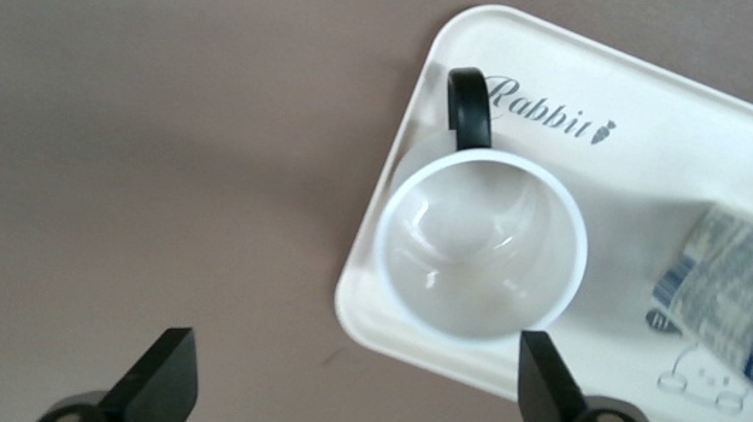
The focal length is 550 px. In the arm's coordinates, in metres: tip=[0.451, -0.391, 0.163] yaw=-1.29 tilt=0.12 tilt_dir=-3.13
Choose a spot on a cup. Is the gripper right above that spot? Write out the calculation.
Cup: pixel (485, 245)
Where the gripper would land: (374, 253)
Offset right in the image ~ 0.062 m
Offset up in the image ~ -0.028 m
Image right, in the arm's axes = (cos(yaw), sin(yaw)) = (cos(-1.29), sin(-1.29)) = (0.277, -0.961)
Image up, in the arm's axes = (-sin(yaw), cos(yaw)) = (0.961, 0.277)
Move = offset right * image right + offset up * image up = 0.062 * (0.277, -0.961) + (-0.028) * (0.961, 0.277) = (-0.010, -0.067) m
Target = tip + move = (0.451, -0.391) + (-0.010, -0.067) = (0.441, -0.458) m
Length of the move = sqrt((-0.010)**2 + (-0.067)**2) = 0.068 m
Lined up (within 0.02 m)? 0.068 >= 0.02, so no
